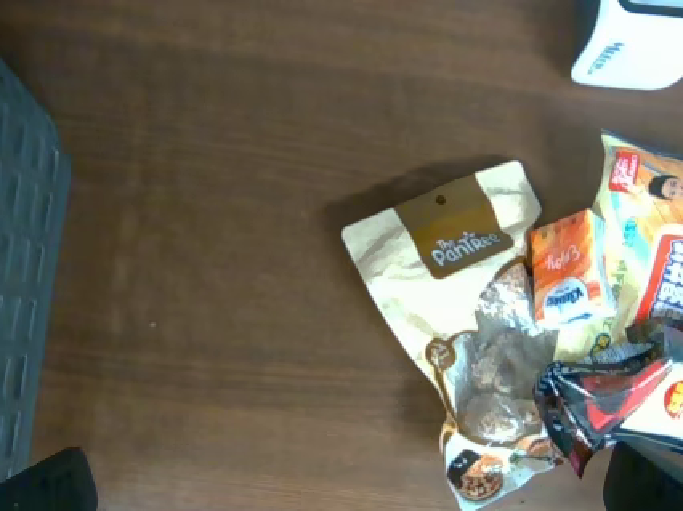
Which side of the fingers is the orange snack bag at x=574, y=298 on, and how far over?
[A] left 0.149 meters
[B] right 0.149 meters
=> B
How much does the wrist need to advance for the fingertips to be even with the orange snack bag at x=574, y=298?
[A] 0.241 meters
[B] 0.818 meters
[C] 0.444 meters
=> A
